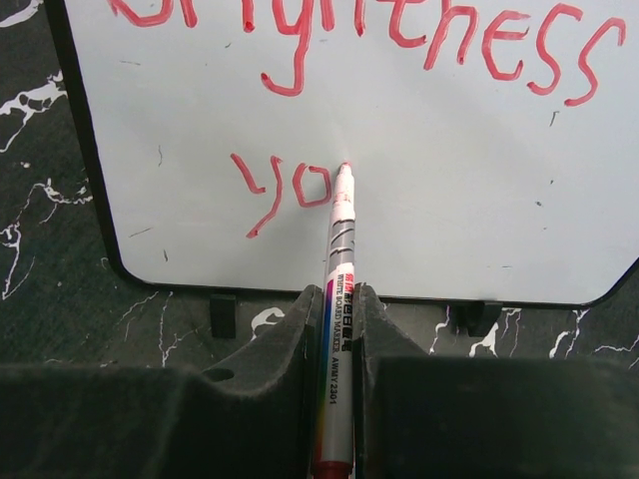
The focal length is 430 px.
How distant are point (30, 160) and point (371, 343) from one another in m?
0.253

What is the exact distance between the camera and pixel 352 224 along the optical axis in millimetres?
166

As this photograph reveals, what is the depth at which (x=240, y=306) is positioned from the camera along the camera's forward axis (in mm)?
266

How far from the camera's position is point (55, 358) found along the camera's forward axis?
0.807 ft

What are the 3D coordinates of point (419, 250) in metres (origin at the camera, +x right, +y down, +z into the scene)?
(0.055, 0.006, 0.232)

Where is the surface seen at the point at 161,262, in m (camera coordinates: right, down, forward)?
(-0.080, 0.012, 0.228)

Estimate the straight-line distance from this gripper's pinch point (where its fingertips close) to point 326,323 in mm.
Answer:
22

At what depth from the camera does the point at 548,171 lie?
19.6cm

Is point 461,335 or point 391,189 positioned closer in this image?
point 391,189

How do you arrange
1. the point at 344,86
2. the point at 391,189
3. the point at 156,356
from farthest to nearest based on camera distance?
the point at 156,356
the point at 391,189
the point at 344,86

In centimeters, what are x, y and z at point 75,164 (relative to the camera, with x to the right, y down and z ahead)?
(-14.1, -4.4, 26.4)

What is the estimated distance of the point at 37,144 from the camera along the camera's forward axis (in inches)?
10.36

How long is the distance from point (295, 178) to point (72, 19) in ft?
0.314

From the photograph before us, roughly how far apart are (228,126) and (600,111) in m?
0.158

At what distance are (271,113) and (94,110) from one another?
0.217 feet

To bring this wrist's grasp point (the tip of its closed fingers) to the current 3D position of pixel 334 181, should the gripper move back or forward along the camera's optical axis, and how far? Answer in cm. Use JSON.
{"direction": "forward", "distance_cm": 5.0}

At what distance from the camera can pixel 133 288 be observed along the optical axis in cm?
25.8

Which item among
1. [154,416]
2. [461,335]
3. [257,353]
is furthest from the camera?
[461,335]

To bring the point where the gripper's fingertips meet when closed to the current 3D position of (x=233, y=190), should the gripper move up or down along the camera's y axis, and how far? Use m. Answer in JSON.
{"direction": "up", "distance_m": 0.041}

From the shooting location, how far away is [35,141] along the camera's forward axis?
26.3 centimetres

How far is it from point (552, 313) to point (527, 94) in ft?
0.630

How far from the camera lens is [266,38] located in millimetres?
155

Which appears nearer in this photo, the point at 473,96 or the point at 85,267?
the point at 473,96

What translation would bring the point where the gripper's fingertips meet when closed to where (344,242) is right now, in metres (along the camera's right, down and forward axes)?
(0.003, -0.018, 0.007)

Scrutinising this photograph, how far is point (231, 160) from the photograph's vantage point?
189 millimetres

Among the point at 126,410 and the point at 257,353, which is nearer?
the point at 126,410

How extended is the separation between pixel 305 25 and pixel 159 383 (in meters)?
0.146
